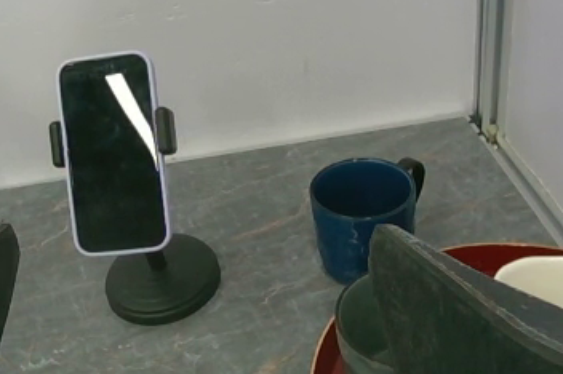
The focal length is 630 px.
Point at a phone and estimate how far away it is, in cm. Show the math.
Pixel: (107, 93)
Edges: (102, 56), (124, 253)
Size in the image = √((124 − 102)² + (253 − 56)²) = 198 px
True size ≈ 14.8 cm
Depth = focal length × true size / size in the image = 630 × 14.8 / 198 = 47.1 cm
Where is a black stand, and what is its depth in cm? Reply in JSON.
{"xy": [160, 286], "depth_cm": 58.1}
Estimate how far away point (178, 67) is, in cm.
76.8
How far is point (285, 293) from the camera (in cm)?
56.6
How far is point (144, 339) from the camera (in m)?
0.551
